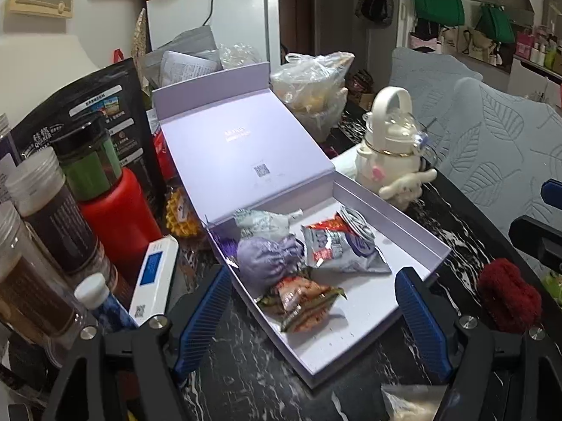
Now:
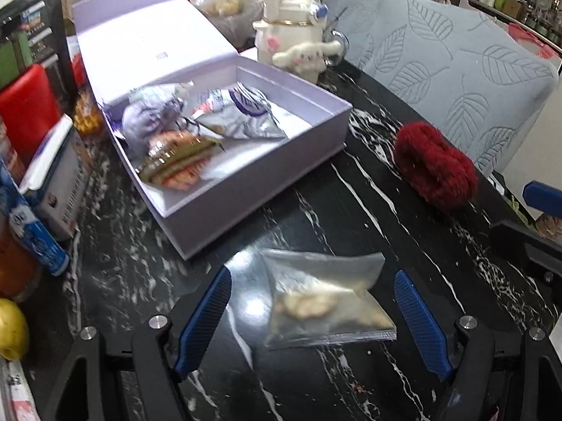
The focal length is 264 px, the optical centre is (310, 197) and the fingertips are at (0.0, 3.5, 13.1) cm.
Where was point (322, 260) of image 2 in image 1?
[424, 391]
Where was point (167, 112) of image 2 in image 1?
[291, 260]
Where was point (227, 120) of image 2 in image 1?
[342, 262]
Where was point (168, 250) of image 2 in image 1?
[295, 379]
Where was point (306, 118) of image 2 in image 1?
[405, 248]
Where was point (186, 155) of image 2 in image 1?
[315, 306]
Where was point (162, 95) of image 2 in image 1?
[276, 228]
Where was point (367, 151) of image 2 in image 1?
[455, 280]
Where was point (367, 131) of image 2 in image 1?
[454, 257]
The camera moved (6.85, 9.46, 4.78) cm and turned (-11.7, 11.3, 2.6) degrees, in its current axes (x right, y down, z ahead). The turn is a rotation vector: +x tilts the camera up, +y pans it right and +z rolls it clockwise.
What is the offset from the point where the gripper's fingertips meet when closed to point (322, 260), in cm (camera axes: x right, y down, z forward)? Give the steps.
In image 1: (424, 391)
Lens distortion: too large to triangulate
Depth ≈ 21.7 cm
Right of the camera = (x − centre x) × depth ÷ focal length = (322 − 310) × 21.7 ÷ 264 = 1.0 cm
Down from the camera = (y − centre y) × depth ÷ focal length = (260 − 197) × 21.7 ÷ 264 = 5.2 cm
Offset = (right, down, depth) − fingertips = (1.0, 5.2, 21.7) − (0.0, 3.5, 13.1) = (1.0, 1.7, 8.6) cm
Between the fingers? no
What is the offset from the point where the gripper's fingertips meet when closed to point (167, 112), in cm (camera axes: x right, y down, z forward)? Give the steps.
In image 1: (291, 260)
Lens distortion: too large to triangulate
Depth ≈ 22.2 cm
Right of the camera ≈ -14.1 cm
Down from the camera ≈ -8.4 cm
Offset = (right, down, depth) − fingertips = (-14.1, -8.4, 22.2) − (0.0, 3.5, 13.1) = (-14.1, -11.9, 9.1) cm
Between the fingers? no
